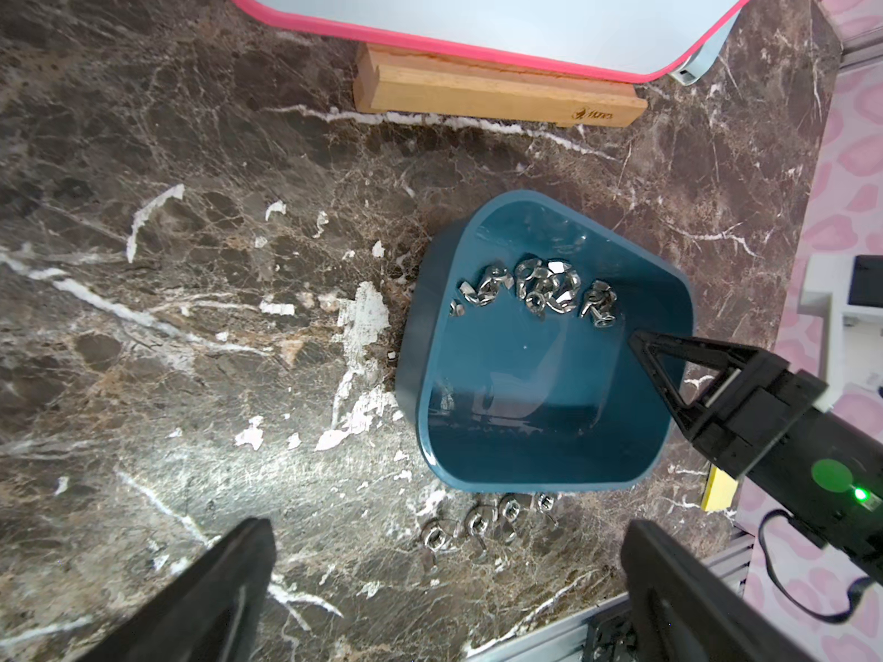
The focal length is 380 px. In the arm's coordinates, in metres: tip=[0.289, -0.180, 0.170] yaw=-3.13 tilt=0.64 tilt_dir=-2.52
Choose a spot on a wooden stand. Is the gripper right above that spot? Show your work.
Wooden stand: pixel (405, 80)
Going straight down, the gripper lands at: (312, 387)
Gap right in the image ~ 0.032 m
Gap up in the image ~ 0.144 m
Image right, in the arm's axes = (cos(yaw), sin(yaw)) = (cos(-3.13), sin(-3.13)) = (-1.000, -0.012)
Image up, in the arm's axes = (-sin(yaw), cos(yaw)) = (0.012, -1.000)
Move = gap right * image right + gap up * image up = 0.032 * (-1.000, -0.012) + 0.144 * (0.012, -1.000) = (-0.030, -0.144) m
Goal = tip + move = (0.289, -0.180) + (-0.030, -0.144) = (0.259, -0.324) m
Length of the move = sqrt((-0.030)**2 + (-0.144)**2) = 0.147 m
Lined up (within 0.02 m)? 0.147 >= 0.02, so no
